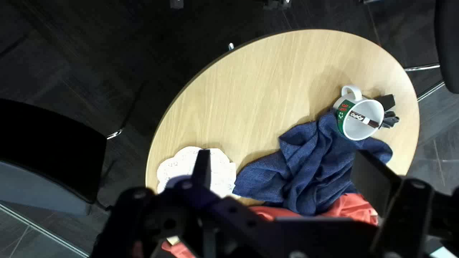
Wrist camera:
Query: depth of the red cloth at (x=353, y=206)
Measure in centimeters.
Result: 90.0 centimeters
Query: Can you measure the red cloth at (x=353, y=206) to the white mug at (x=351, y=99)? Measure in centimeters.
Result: 41.1 centimeters
